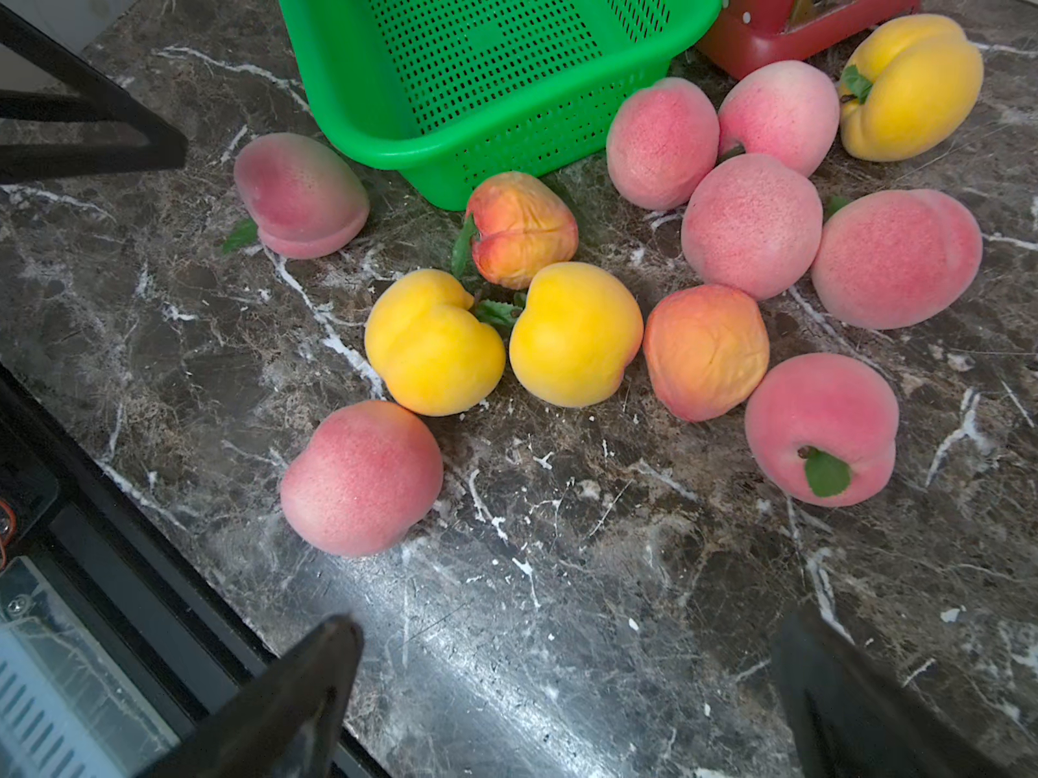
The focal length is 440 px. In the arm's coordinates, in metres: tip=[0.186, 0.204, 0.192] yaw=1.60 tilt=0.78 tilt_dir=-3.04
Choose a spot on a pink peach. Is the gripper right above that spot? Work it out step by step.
Pink peach: at (895, 266)
Where the gripper would land: (593, 573)
Error right in the image ≈ 0.168 m
Error up in the image ≈ 0.152 m
Image right, in the arm's axes = (cos(yaw), sin(yaw)) = (cos(1.60), sin(1.60)) = (-0.029, 1.000)
Image up, in the arm's axes = (-sin(yaw), cos(yaw)) = (-1.000, -0.029)
Move = error right × image right + error up × image up = 0.168 × (-0.029, 1.000) + 0.152 × (-1.000, -0.029) = (-0.157, 0.164) m
Target = tip + move = (0.186, 0.204) + (-0.157, 0.164) = (0.029, 0.368) m
Distance to move = √((-0.157)² + 0.164²) = 0.227 m
Lined up (within 0.02 m)? 0.227 ≥ 0.02, so no
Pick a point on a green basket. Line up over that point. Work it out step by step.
Green basket: at (454, 93)
Where the gripper would land: (593, 573)
Error right in the image ≈ -0.117 m
Error up in the image ≈ 0.357 m
Image right, in the arm's axes = (cos(yaw), sin(yaw)) = (cos(1.60), sin(1.60)) = (-0.029, 1.000)
Image up, in the arm's axes = (-sin(yaw), cos(yaw)) = (-1.000, -0.029)
Move = error right × image right + error up × image up = -0.117 × (-0.029, 1.000) + 0.357 × (-1.000, -0.029) = (-0.354, -0.127) m
Target = tip + move = (0.186, 0.204) + (-0.354, -0.127) = (-0.168, 0.077) m
Distance to move = √((-0.354)² + (-0.127)²) = 0.376 m
Lined up before the move (within 0.02 m)? 0.376 ≥ 0.02, so no
